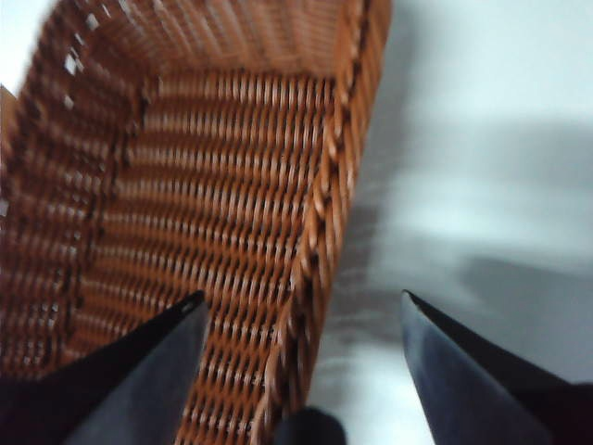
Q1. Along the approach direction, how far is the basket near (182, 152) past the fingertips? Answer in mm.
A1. 142

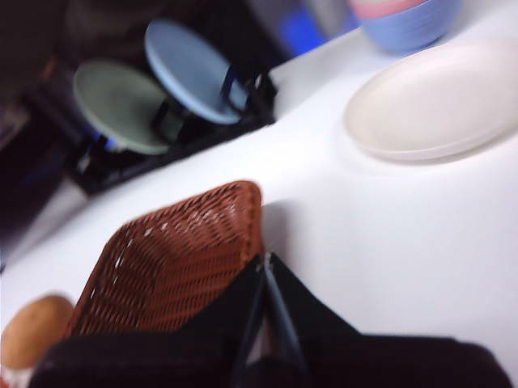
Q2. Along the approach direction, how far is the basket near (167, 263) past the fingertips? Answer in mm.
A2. 255

